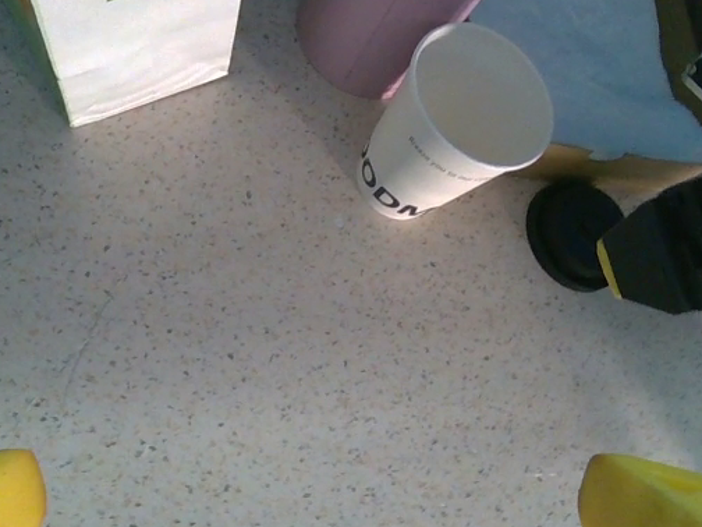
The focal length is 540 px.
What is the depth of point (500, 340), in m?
0.38
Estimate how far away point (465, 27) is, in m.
0.30
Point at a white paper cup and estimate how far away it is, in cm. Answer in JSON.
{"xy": [467, 119], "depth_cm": 32.2}
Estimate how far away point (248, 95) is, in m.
0.37
